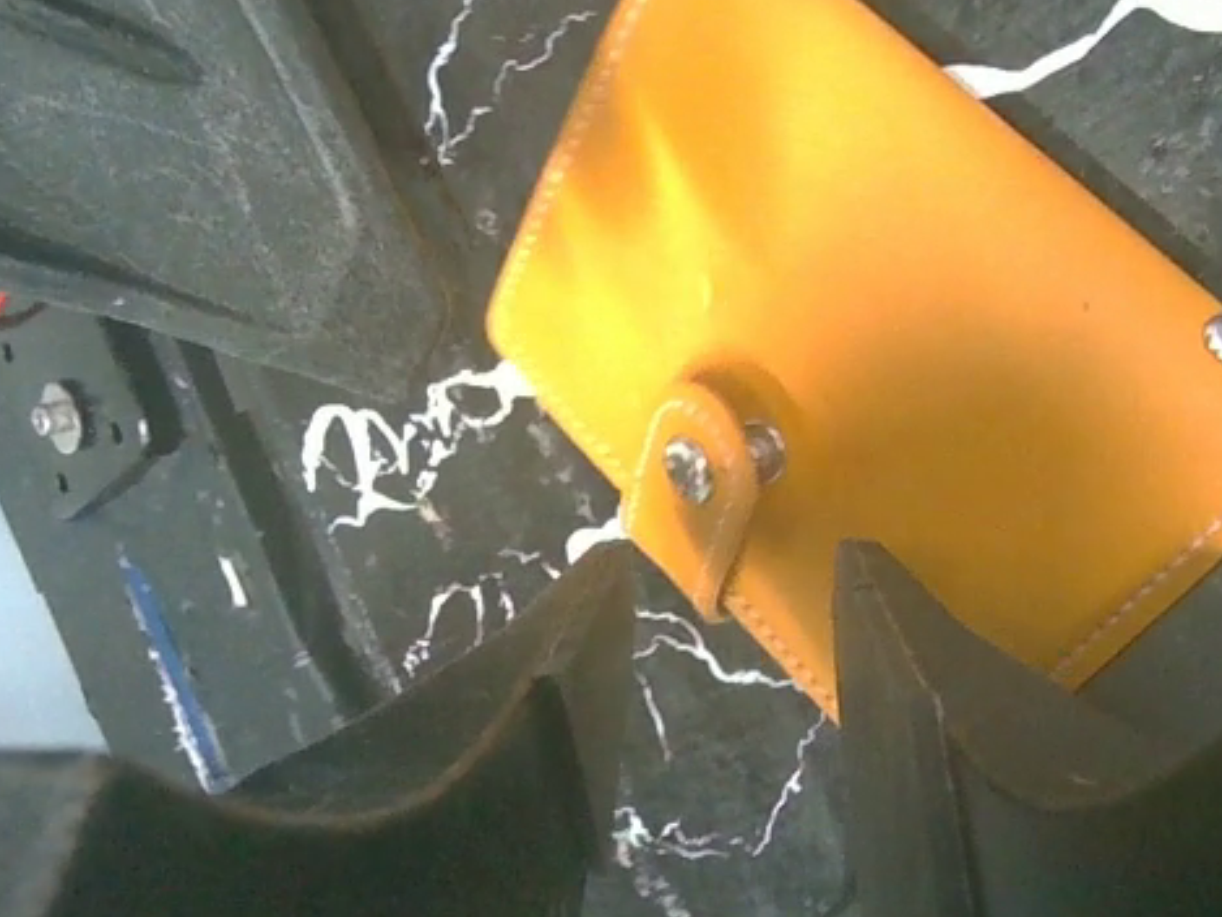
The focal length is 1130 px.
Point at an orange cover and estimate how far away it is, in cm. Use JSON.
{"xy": [811, 261], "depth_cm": 14.8}
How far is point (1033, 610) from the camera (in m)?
0.138
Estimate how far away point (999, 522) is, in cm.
13.9
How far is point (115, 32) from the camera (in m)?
0.096
